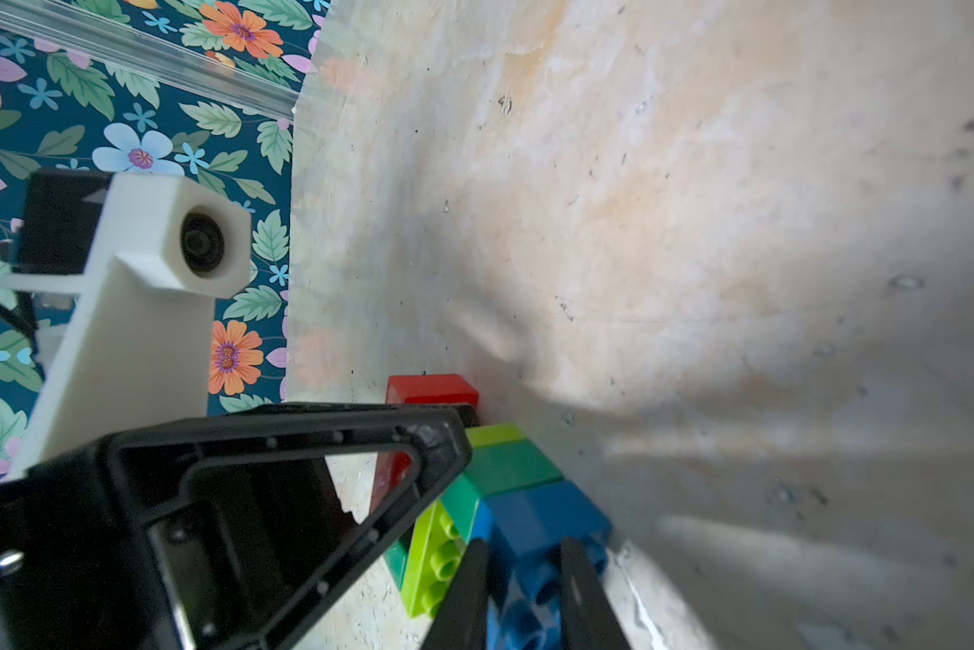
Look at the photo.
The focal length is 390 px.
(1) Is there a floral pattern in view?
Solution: Yes, there is a floral pattern on a dark teal background.
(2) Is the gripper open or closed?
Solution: The gripper looks mostly closed, with its fingertips near a blue brick.
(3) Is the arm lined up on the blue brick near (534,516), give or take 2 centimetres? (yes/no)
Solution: Yes
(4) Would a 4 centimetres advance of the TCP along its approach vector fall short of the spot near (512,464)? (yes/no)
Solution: No
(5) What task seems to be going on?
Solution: The robot seems to be handling or stacking toy building bricks.
